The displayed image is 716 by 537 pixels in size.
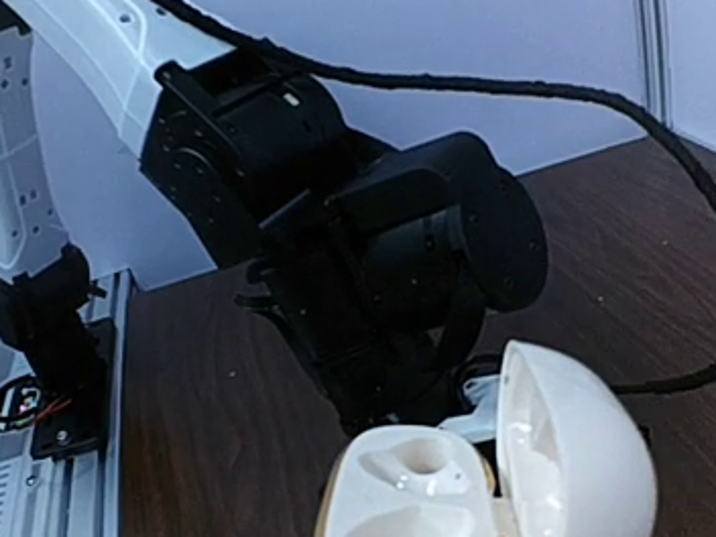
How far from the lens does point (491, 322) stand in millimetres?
564

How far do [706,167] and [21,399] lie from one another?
0.774 meters

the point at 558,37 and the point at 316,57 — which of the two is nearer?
the point at 316,57

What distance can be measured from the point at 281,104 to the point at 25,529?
0.374 meters

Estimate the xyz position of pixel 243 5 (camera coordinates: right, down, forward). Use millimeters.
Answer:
(-125, -280, 696)

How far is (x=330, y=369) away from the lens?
1.010 ft

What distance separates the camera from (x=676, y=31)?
0.790m

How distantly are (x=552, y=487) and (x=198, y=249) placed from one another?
764 millimetres

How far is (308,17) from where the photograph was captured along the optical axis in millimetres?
720

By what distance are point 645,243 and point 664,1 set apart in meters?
0.391

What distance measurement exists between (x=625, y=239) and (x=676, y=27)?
0.360 metres

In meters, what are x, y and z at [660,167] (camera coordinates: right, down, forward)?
(0.349, -0.115, 0.741)

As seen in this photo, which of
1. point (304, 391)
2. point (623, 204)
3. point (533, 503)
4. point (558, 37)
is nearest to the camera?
point (533, 503)

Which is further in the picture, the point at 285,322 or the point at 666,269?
the point at 666,269

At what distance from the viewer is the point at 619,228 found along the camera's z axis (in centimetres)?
64.7

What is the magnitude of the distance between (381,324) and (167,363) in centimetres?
37.1

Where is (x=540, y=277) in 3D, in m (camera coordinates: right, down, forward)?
(0.072, 0.004, 0.266)

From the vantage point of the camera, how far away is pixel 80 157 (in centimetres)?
72.7

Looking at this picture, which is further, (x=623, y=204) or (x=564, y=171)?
(x=564, y=171)

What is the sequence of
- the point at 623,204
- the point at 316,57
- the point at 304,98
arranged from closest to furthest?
the point at 304,98 < the point at 623,204 < the point at 316,57

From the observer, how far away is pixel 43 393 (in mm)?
577

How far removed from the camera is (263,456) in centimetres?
48.1

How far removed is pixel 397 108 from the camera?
789mm
